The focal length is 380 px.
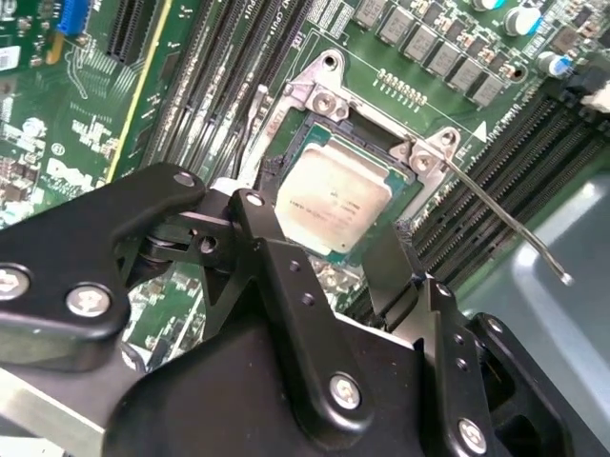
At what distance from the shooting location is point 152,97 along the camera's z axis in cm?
12.8

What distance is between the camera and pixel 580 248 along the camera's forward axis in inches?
6.09

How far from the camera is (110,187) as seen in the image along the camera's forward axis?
0.088m

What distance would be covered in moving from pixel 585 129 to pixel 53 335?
0.582ft

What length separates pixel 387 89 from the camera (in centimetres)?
14.2

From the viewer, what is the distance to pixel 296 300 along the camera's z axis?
0.077 metres

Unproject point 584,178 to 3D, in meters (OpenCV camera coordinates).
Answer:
(0.119, -0.020, 0.158)

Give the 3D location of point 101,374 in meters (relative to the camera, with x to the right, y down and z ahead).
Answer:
(-0.032, 0.024, 0.060)

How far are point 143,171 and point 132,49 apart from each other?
0.197 feet

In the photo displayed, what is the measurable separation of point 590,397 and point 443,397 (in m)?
0.087

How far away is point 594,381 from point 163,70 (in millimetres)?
178

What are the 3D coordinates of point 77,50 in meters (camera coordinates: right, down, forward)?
(-0.084, -0.065, 0.139)

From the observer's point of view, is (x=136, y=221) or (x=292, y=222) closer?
(x=136, y=221)

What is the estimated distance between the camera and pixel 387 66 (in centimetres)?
13.8

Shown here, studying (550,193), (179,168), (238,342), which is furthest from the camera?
(550,193)

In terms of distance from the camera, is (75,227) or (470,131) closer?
(75,227)

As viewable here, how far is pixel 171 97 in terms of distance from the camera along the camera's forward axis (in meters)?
0.144

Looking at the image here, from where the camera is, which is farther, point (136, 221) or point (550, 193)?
point (550, 193)

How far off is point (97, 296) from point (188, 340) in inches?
6.57

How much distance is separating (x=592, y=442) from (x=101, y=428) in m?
0.103

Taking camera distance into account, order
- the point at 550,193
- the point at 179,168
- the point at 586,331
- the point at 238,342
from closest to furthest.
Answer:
the point at 238,342 → the point at 179,168 → the point at 586,331 → the point at 550,193

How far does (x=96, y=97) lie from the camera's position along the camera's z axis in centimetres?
14.8

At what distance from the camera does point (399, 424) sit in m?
0.070
